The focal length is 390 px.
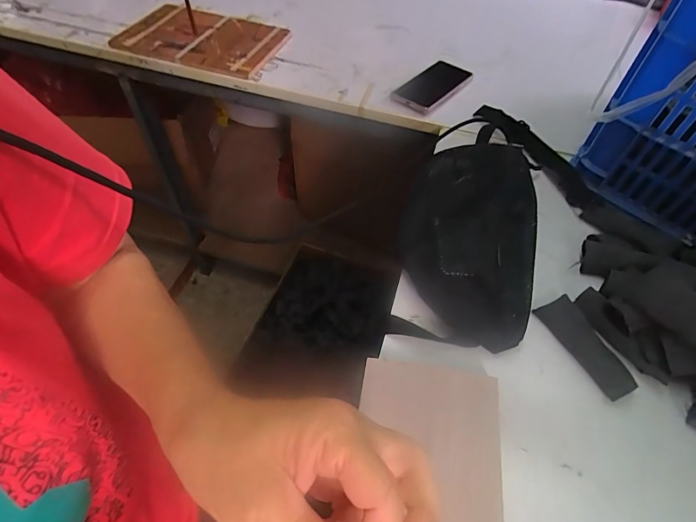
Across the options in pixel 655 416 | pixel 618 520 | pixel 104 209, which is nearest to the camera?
pixel 104 209

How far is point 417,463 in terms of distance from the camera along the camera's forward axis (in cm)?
17.8

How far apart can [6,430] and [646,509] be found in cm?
43.3

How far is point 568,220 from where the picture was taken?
1.633ft

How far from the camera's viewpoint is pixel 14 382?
0.18 m

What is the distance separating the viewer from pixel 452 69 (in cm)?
73.6

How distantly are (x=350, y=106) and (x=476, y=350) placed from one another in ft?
1.49

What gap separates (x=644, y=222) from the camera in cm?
47.9

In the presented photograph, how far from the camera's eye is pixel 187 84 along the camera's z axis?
755 mm

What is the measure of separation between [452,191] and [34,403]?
44.5cm

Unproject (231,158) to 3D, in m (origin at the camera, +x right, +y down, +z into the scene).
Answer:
(-0.475, -0.422, 1.609)

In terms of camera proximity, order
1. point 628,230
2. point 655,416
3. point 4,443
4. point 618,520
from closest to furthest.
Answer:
point 4,443 → point 618,520 → point 655,416 → point 628,230

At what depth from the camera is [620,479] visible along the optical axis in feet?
1.05

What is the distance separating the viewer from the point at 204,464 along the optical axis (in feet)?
0.52

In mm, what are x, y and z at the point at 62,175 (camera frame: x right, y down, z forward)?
(-163, -49, 229)

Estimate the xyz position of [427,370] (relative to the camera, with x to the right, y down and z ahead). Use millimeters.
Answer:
(73, 99, 352)

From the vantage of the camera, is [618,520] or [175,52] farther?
[175,52]

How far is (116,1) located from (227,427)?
4.764 feet

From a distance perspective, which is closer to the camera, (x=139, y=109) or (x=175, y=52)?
(x=175, y=52)

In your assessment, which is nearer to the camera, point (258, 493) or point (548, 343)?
point (258, 493)

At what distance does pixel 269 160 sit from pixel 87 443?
1.41m

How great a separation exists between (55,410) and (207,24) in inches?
31.58

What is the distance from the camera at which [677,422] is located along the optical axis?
347mm
